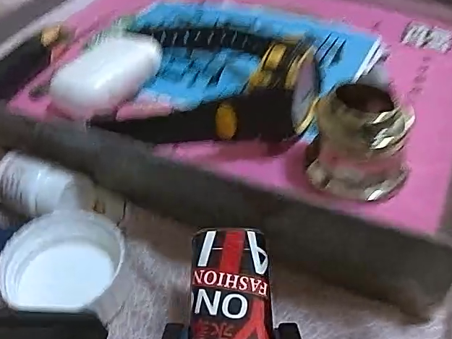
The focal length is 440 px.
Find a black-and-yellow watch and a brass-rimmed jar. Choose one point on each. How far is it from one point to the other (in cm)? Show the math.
Black-and-yellow watch: at (275, 103), depth: about 16.3 cm
Brass-rimmed jar: at (356, 159), depth: about 15.2 cm
Gap in the image plane: about 3.5 cm
Depth gap = 16.3 - 15.2 = 1.1 cm
Straight-line distance = sqrt(gap in the image plane^2 + depth gap^2) = sqrt(3.5^2 + 1.1^2) = 3.7 cm
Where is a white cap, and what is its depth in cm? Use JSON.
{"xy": [63, 260], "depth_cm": 16.1}
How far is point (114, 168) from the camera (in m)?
0.166
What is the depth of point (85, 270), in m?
0.158
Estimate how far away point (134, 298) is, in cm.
15.6
